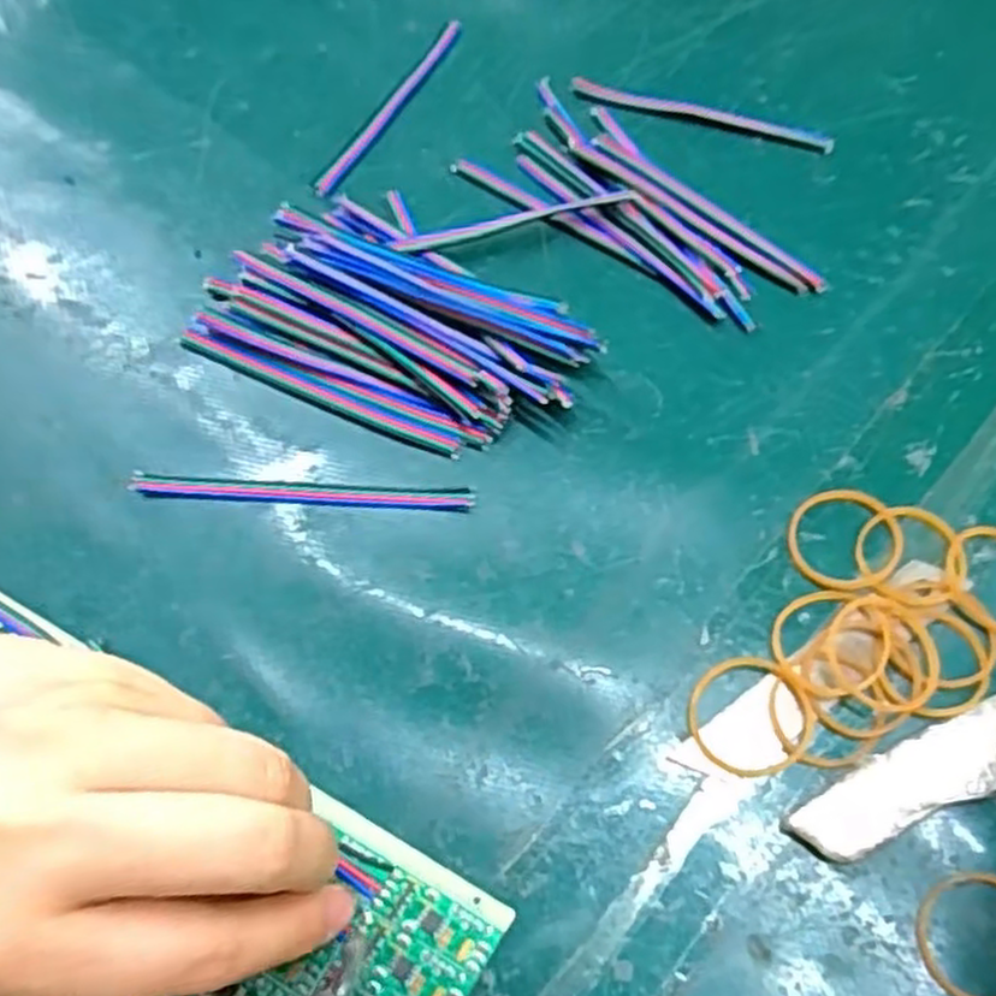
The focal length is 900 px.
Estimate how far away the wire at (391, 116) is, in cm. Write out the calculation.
Opposite edges: (460, 25), (317, 198)
Physical size: about 8.2 cm
Size in the image = sqrt((460 - 317)^2 + (198 - 25)^2) = 224 px
Distance = focal length * physical size / size in the image = 900 * 8.2 / 224 = 32.9 cm
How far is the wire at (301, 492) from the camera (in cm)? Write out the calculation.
Opposite edges: (132, 486), (473, 503)
Physical size: about 10.1 cm
Size in the image = sqrt((473 - 132)^2 + (503 - 486)^2) = 341 px
Distance = focal length * physical size / size in the image = 900 * 10.1 / 341 = 26.7 cm
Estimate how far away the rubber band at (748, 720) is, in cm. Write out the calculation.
Opposite edges: (690, 768), (788, 686)
Physical size: about 3.5 cm
Size in the image = sqrt((788 - 690)^2 + (768 - 686)^2) = 128 px
Distance = focal length * physical size / size in the image = 900 * 3.5 / 128 = 24.6 cm
